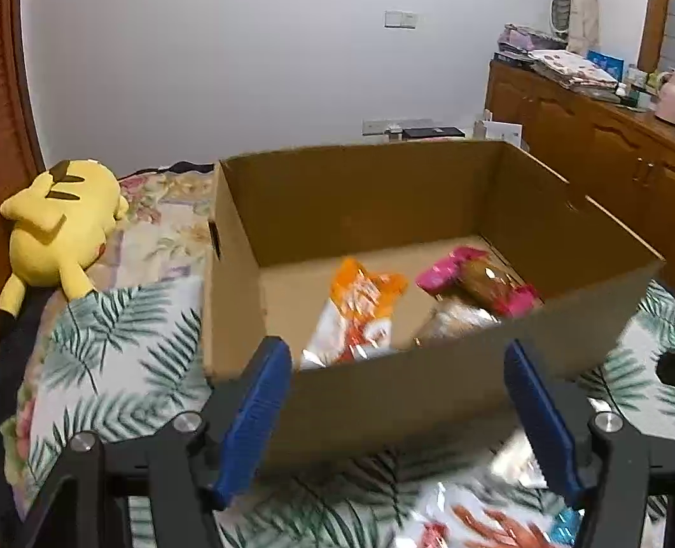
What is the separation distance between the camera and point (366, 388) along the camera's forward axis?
0.186 m

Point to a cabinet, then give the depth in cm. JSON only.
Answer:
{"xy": [644, 176], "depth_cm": 112.0}

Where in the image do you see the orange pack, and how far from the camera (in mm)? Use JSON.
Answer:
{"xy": [358, 309], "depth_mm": 341}

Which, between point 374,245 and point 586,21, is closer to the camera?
point 374,245

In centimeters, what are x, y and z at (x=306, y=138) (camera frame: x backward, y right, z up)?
(-199.0, -17.9, 71.1)

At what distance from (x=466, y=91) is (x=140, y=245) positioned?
1.938m

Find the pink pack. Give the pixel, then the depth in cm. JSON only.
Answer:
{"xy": [479, 281], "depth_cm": 35.4}

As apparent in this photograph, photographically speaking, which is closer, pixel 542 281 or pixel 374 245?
pixel 542 281

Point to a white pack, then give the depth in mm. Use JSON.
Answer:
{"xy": [485, 545], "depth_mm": 183}

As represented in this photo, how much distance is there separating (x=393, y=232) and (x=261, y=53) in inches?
64.17

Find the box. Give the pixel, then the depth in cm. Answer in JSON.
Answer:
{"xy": [453, 379], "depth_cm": 20.7}

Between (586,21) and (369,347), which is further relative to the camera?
(586,21)

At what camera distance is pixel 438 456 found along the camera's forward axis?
24.7 centimetres

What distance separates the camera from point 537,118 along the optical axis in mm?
1668

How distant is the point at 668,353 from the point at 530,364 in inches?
3.94

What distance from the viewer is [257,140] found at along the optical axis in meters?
1.923

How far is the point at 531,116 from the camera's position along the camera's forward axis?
170.7 centimetres

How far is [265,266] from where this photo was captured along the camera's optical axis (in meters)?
0.410

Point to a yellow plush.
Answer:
(59, 227)

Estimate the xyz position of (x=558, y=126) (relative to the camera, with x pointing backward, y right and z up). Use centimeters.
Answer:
(-152.7, 102.6, 69.2)

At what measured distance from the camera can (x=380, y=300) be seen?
356 mm

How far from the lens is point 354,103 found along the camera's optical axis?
1.927 m

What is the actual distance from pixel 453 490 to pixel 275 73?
6.245 ft
